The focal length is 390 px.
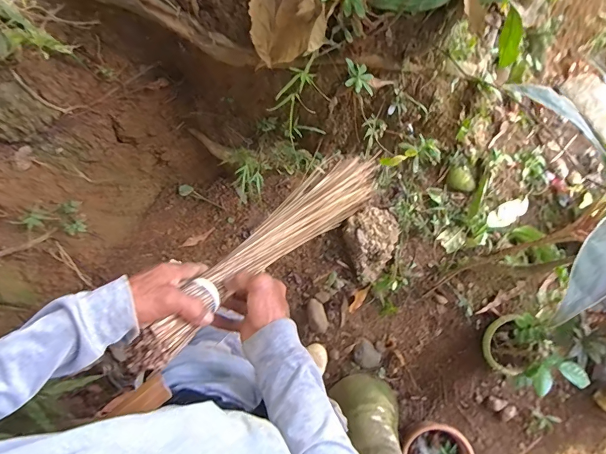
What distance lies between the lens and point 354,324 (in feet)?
4.172

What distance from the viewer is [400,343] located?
1259mm

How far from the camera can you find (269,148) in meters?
1.128

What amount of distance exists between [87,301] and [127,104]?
0.737 meters

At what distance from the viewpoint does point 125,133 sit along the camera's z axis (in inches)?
41.16

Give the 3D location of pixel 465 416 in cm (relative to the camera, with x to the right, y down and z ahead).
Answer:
(56.8, 66.0, 129.5)

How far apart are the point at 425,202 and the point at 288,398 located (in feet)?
3.406

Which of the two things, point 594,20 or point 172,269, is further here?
point 594,20

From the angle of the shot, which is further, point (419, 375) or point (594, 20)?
point (594, 20)

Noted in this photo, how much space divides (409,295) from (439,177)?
1.382 ft

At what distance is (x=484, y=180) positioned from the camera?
4.325ft

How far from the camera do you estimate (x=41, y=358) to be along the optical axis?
1.299ft

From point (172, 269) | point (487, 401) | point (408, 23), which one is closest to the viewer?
point (172, 269)

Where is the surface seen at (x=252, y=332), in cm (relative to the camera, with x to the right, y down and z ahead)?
(-5.8, 12.6, 46.9)

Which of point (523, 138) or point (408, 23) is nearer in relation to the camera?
point (408, 23)

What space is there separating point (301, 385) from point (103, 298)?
22.5cm

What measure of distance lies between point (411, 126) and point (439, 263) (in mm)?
468

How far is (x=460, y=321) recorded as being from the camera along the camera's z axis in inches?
50.47

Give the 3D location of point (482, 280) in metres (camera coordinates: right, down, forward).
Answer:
(0.617, 0.184, 1.270)

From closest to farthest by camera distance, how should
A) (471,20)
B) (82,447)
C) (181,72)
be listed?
(82,447), (471,20), (181,72)

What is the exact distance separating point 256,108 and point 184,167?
0.326m

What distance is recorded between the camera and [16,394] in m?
0.393

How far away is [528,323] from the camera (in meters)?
1.088
